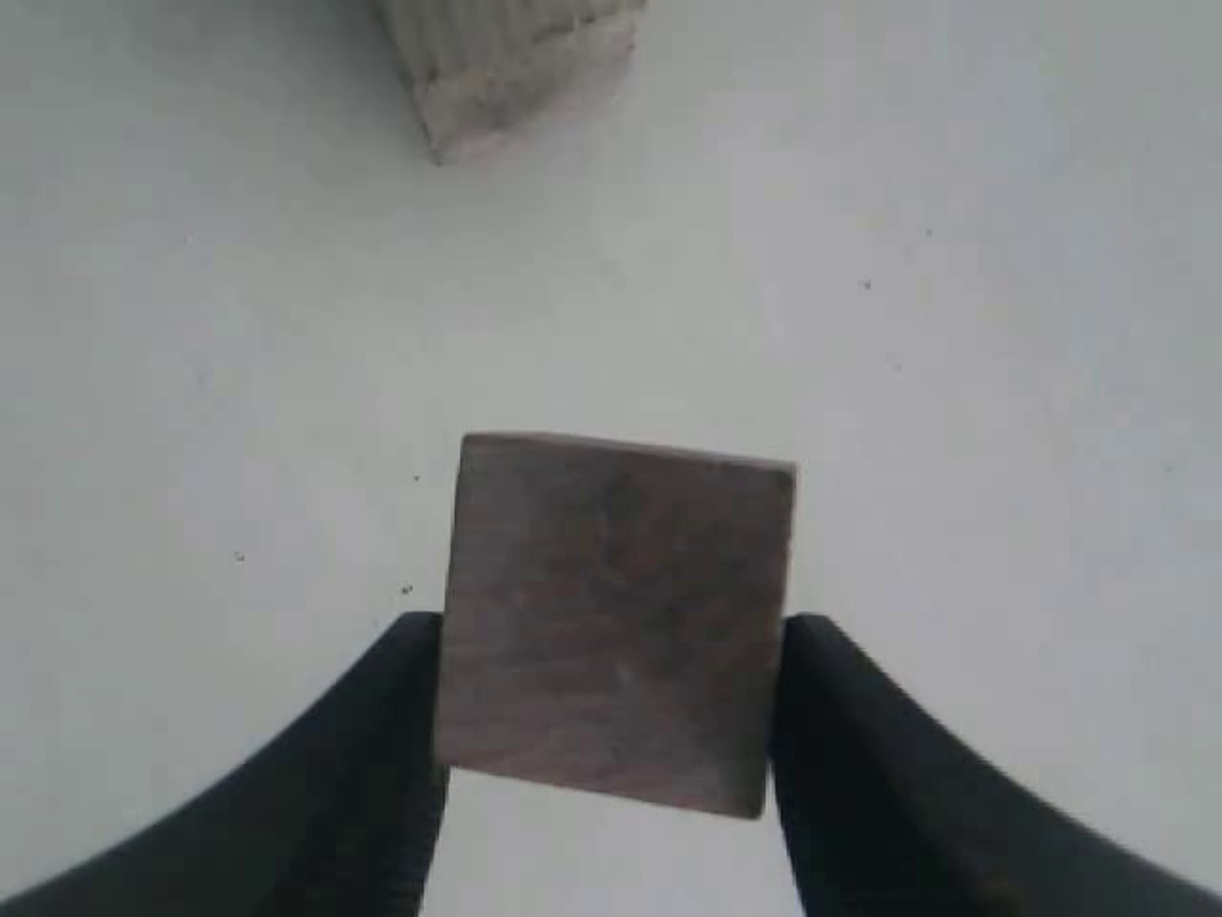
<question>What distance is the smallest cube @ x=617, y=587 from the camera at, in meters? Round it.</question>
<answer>0.11 meters</answer>
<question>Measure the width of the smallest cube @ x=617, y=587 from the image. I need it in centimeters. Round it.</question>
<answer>4 centimeters</answer>
